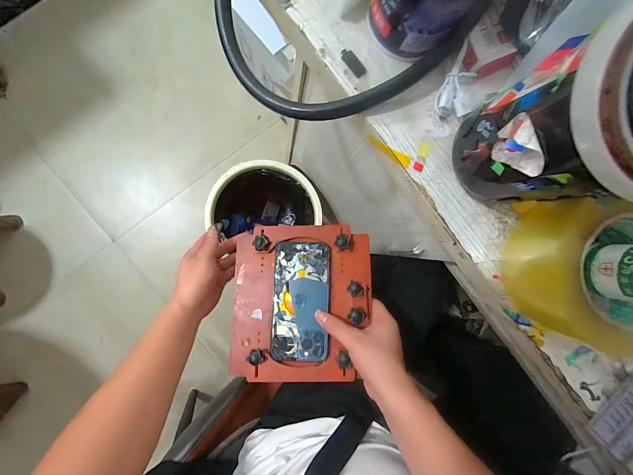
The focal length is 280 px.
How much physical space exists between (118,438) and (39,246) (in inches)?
37.98

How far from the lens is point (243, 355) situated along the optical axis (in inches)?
14.75

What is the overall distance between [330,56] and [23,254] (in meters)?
1.165

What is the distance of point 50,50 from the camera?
0.906 m

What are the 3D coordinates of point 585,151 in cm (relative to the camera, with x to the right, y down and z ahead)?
(11.8, -3.8, 12.1)

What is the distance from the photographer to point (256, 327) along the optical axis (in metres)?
0.386

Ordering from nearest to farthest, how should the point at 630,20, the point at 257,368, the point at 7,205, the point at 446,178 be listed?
the point at 630,20, the point at 446,178, the point at 257,368, the point at 7,205

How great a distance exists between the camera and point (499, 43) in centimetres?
22.0

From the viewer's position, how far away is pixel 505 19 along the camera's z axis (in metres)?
0.219

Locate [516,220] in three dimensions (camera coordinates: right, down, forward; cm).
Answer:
(17.1, -1.4, 23.5)

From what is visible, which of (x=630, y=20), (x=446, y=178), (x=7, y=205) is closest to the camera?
(x=630, y=20)

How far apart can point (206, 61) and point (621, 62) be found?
3.472 ft

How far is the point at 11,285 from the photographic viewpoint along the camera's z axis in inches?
34.60

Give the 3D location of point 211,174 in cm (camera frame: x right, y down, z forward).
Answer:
(-35.0, -21.1, 91.9)

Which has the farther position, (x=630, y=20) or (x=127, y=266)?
(x=127, y=266)

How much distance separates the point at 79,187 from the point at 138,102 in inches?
13.31

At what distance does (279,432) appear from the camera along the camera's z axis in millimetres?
390

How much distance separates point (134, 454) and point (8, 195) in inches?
40.71

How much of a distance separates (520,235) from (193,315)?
1.250 ft

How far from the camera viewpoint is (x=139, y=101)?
91.9 centimetres

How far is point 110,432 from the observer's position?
0.905 ft

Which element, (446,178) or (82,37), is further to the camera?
(82,37)

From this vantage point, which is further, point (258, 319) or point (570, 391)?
point (258, 319)
